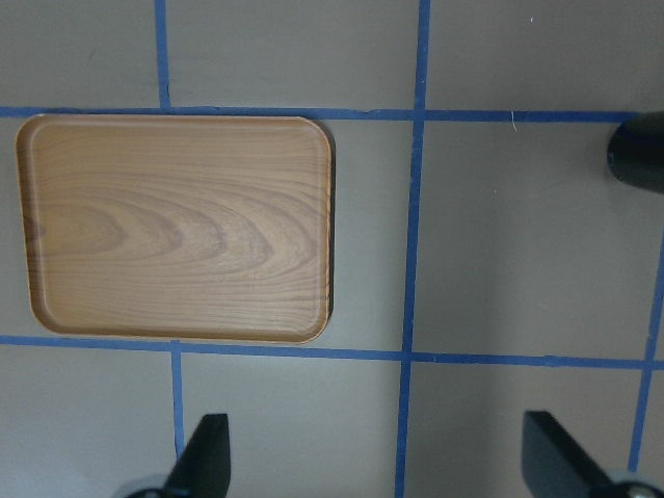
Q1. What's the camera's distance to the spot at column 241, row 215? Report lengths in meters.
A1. 0.477 meters

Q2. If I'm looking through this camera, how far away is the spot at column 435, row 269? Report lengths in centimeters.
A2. 47.6 centimeters

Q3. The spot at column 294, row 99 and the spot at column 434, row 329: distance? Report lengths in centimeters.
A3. 26.5 centimeters

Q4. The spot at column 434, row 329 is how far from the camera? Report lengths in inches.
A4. 19.2 inches

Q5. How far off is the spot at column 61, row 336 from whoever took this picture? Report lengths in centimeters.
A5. 51.4 centimeters

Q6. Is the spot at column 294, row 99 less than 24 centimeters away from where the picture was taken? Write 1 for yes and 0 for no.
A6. 0

